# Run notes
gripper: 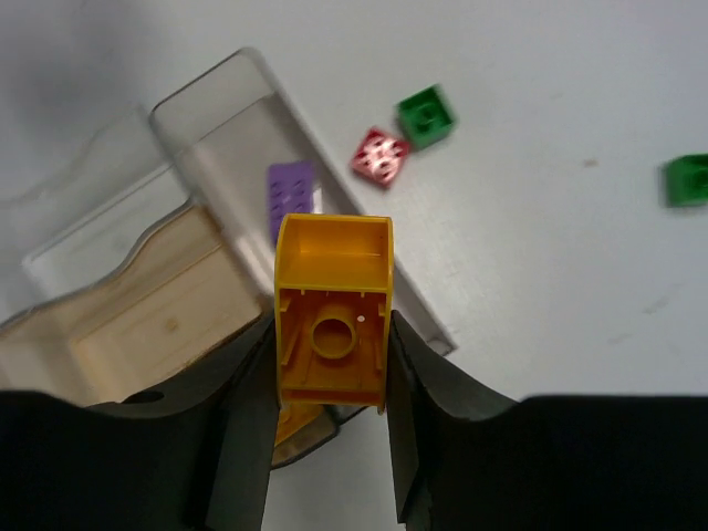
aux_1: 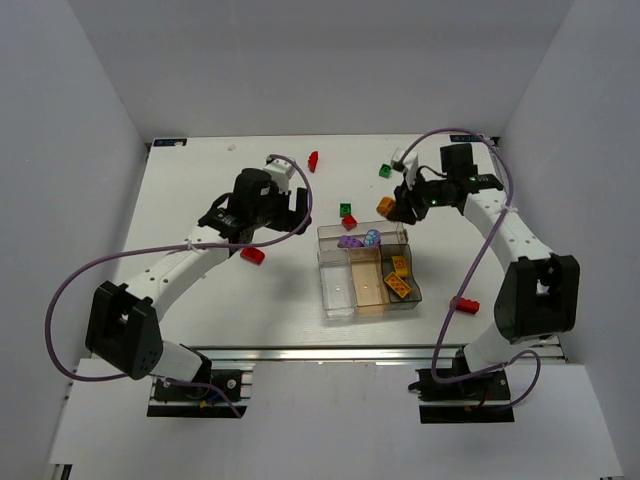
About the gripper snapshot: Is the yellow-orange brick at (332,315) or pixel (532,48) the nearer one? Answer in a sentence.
The yellow-orange brick at (332,315) is closest.

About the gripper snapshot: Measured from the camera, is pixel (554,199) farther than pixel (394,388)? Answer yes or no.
Yes.

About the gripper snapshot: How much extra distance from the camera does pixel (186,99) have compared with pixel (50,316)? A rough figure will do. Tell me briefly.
About 5 centimetres further away.

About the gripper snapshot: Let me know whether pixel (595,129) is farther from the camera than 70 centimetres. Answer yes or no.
No.

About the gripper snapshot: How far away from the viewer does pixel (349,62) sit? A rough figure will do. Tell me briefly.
About 33 centimetres.

